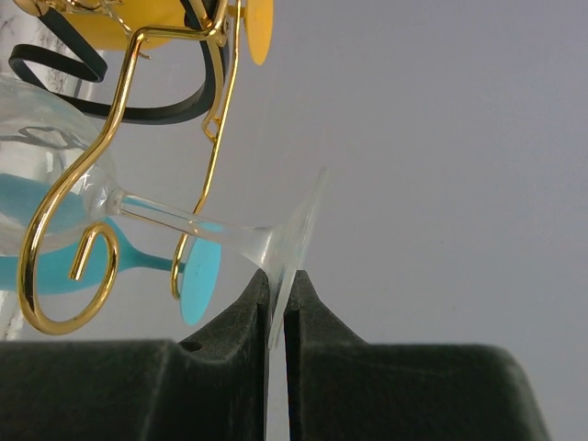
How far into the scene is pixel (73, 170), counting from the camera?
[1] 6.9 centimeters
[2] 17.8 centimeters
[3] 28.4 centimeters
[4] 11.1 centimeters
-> [4]
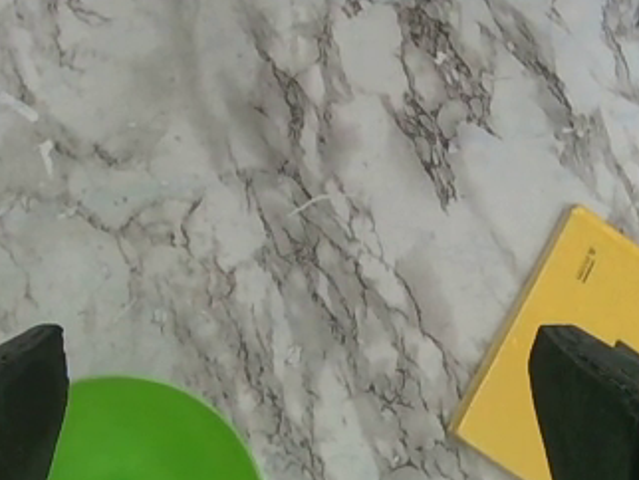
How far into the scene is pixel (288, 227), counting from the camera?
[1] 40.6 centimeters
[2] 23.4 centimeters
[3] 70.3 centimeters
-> [1]
